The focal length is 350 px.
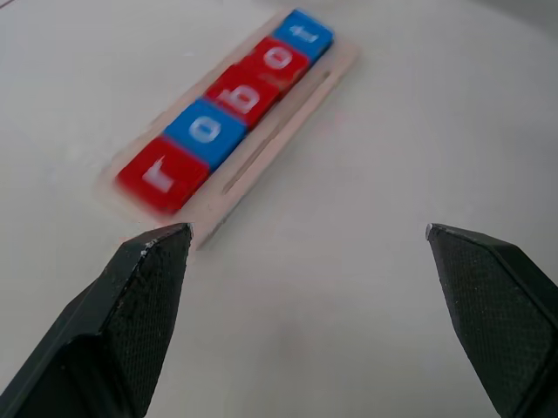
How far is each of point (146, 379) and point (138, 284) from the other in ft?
0.067

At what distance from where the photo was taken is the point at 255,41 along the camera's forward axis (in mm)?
224

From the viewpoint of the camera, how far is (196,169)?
0.165 metres

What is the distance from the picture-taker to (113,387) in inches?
2.38

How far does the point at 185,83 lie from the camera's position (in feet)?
0.661

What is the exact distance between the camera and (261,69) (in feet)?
0.650

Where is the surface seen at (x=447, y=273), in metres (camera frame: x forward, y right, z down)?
(0.091, 0.045, 0.017)

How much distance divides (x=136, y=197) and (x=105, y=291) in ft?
0.337

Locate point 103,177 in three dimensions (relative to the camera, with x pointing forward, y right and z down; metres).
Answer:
(0.167, -0.086, -0.016)

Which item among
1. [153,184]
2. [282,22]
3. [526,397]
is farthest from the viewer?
[282,22]

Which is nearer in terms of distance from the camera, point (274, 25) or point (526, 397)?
point (526, 397)

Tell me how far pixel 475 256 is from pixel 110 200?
5.98 inches

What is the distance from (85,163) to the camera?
0.169 metres

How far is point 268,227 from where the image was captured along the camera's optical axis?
0.168 m

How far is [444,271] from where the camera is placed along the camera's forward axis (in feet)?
0.306

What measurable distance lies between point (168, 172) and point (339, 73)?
0.425 ft

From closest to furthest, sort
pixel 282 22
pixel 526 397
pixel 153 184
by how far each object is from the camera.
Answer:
pixel 526 397
pixel 153 184
pixel 282 22

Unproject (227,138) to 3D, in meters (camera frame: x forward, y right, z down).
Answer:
(0.175, -0.026, -0.037)

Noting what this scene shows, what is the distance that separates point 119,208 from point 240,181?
0.059m

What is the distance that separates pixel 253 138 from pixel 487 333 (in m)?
0.143

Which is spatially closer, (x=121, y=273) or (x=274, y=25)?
(x=121, y=273)

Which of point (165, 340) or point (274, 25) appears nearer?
point (165, 340)

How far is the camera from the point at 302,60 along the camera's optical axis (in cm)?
20.4
